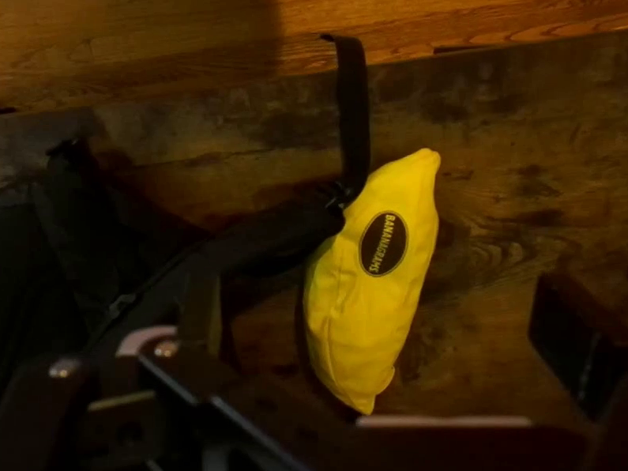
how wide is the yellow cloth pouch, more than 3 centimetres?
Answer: yes
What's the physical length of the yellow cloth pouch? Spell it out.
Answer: eighteen centimetres
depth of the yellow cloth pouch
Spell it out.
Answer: forty-one centimetres
